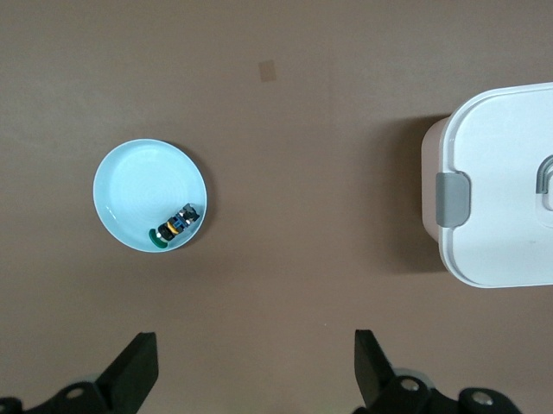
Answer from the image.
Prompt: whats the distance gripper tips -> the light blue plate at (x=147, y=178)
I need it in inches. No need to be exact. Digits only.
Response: 18

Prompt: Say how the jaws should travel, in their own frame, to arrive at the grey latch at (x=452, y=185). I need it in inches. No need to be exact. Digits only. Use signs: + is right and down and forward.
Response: [8, -3, 9]

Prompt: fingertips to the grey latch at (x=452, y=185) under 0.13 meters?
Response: no

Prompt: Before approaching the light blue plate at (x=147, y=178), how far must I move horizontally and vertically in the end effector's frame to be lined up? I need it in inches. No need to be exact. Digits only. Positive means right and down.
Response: [-8, -3]

